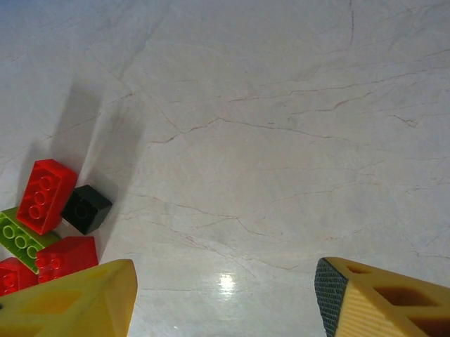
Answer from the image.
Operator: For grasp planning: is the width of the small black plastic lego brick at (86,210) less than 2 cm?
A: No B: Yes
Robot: A
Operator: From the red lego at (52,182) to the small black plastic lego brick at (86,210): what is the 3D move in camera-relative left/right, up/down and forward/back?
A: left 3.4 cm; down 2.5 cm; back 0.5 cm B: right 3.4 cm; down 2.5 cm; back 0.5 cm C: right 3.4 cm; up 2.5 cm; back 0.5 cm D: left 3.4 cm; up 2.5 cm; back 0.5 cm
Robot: B
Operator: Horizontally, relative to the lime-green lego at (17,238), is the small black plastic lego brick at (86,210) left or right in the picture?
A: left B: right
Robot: B
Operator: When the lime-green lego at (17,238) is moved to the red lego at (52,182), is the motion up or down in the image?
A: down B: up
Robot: B
